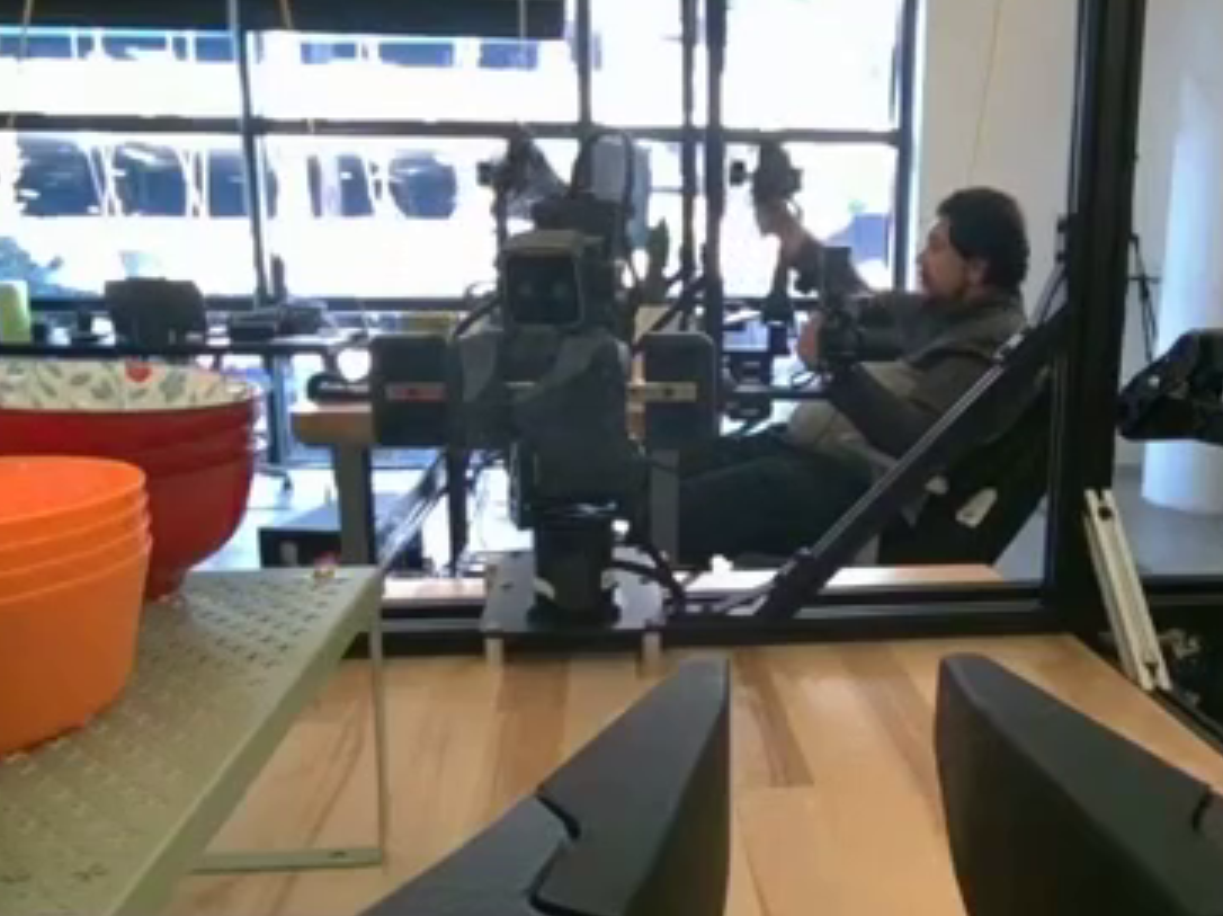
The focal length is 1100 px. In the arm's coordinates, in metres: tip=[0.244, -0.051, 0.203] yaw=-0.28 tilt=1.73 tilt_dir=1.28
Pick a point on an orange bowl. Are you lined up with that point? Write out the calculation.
Orange bowl: at (25, 660)
Spot straight below the gripper: below the image
Gap right in the image ≈ -0.205 m
Gap up in the image ≈ 0.178 m
Image right, in the arm's axes = (cos(yaw), sin(yaw)) = (cos(-0.28), sin(-0.28)) = (0.961, -0.276)
Image up, in the arm's axes = (-sin(yaw), cos(yaw)) = (0.276, 0.961)
Move = gap right · image right + gap up · image up = -0.205 · (0.961, -0.276) + 0.178 · (0.276, 0.961) = (-0.148, 0.228) m
New position = tip + move = (0.244, -0.051) + (-0.148, 0.228) = (0.096, 0.177) m
Distance to move = √((-0.148)² + 0.228²) = 0.272 m
Lined up (within 0.02 m)? 0.272 ≥ 0.02, so no
